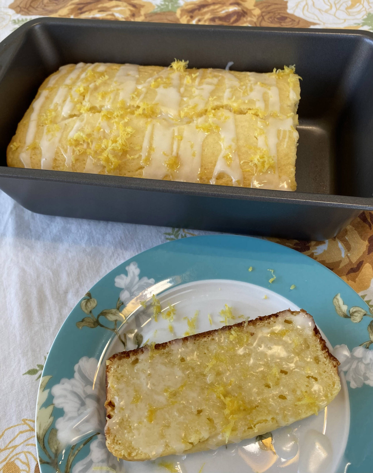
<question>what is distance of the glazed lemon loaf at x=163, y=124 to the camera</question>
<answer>28.7 cm.</answer>
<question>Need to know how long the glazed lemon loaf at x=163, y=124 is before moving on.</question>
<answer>17.0 cm.</answer>
